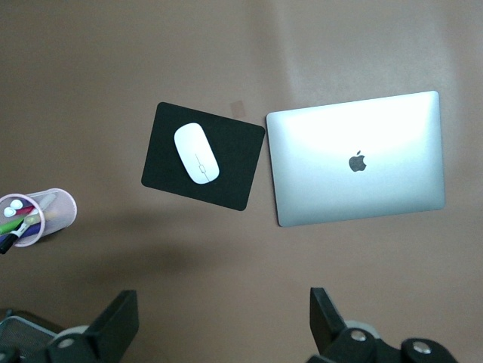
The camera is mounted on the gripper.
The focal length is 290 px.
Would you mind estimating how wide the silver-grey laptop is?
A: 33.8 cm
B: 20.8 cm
B

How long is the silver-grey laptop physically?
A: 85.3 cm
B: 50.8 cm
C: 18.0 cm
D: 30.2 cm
D

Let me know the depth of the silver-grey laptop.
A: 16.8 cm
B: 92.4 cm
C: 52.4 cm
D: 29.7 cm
C

